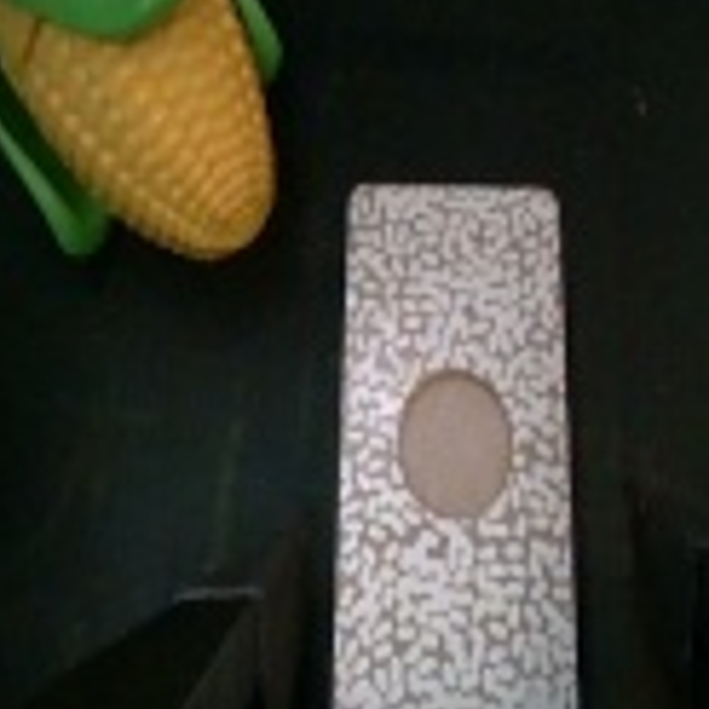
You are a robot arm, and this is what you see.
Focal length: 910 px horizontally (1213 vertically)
Query: Where in the image can you see the grey speckled slab? If it isn't there, say not visible.
Result: [458, 435]
Query: What depth would a depth sensor at the camera report for the corn cob at [118, 31]? If it isn't there, say not visible.
Result: 0.149 m
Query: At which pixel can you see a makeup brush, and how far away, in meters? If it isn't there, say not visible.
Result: not visible
